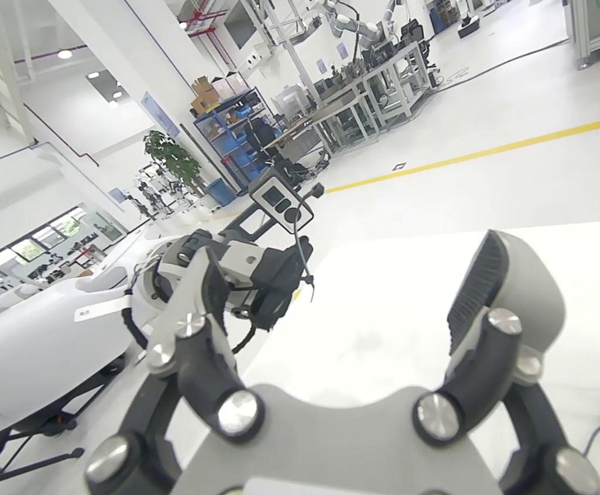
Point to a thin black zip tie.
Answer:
(304, 260)

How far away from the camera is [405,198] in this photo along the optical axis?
202.0 centimetres

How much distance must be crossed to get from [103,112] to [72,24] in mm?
2200

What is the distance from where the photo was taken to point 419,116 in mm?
3215

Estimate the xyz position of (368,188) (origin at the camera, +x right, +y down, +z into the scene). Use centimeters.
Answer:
(71.5, -61.4, 255.5)

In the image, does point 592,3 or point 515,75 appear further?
point 515,75

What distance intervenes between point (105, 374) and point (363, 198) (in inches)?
100.56

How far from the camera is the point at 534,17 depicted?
322.8 centimetres

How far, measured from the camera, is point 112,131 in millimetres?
6351

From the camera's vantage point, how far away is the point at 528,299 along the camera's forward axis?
2.64 inches

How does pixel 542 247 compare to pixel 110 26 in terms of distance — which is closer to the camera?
pixel 542 247

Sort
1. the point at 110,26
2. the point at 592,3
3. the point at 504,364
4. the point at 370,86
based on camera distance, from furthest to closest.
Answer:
the point at 110,26 → the point at 370,86 → the point at 592,3 → the point at 504,364

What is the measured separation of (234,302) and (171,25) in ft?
19.329

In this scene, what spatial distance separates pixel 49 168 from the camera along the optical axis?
19.739ft

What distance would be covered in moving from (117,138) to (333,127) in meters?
5.197

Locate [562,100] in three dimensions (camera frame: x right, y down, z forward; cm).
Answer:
(204.2, -114.9, 165.3)

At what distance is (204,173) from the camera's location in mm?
5390

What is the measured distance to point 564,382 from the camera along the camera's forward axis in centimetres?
22.9
